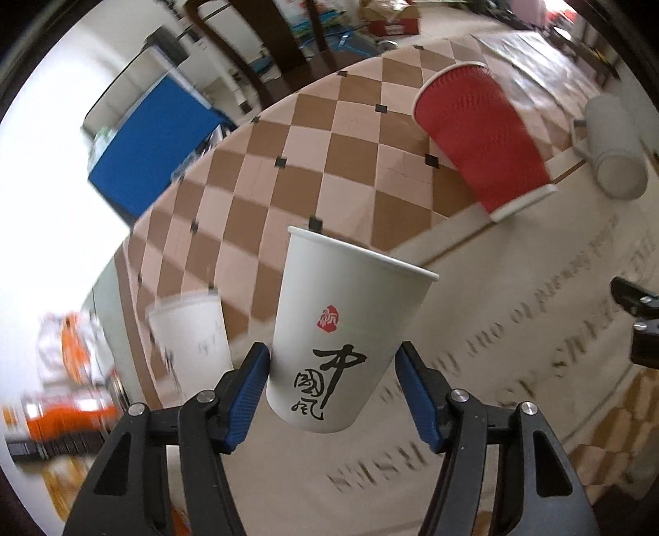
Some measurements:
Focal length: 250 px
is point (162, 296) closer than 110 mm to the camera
no
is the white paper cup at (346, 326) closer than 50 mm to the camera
no
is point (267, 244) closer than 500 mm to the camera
yes
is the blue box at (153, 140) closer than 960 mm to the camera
yes
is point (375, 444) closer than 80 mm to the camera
no
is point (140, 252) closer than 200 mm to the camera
no
